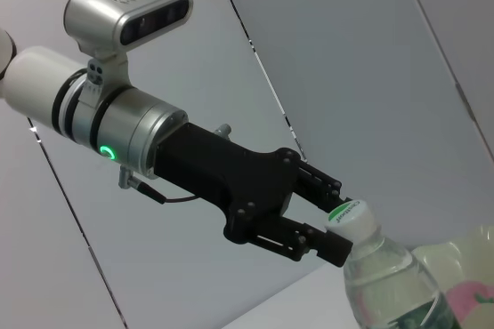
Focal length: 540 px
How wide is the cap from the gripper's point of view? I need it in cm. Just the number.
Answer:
2.9
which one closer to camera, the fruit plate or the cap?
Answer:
cap
